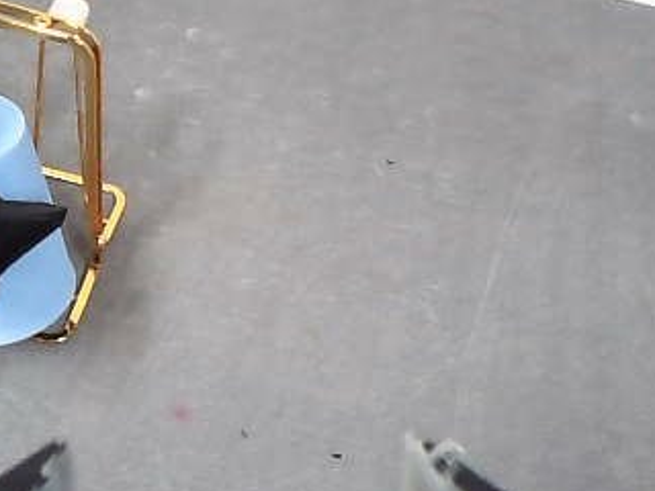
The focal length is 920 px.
> At which pixel can you see a rack, and how far away, in millimetres?
(91, 88), 440 millimeters
> Next, the distance between point (56, 74) and point (547, 377). Roughly is fine.
394 millimeters
> Say the depth of point (236, 21). Roughly is fine.
735 millimeters
